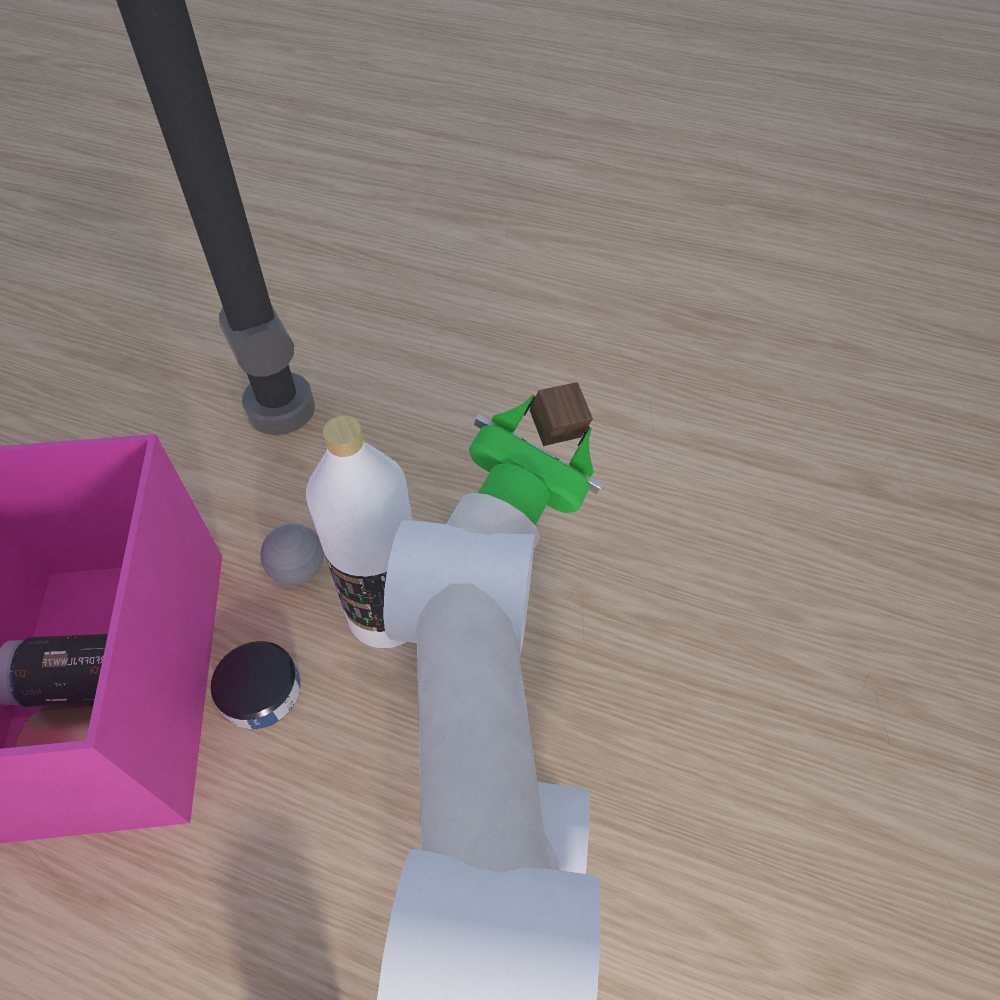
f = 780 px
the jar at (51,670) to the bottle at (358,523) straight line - 34.0 centimeters
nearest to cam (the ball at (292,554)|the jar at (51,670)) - The jar
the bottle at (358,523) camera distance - 66.2 centimeters
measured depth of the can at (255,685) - 79.1 centimeters
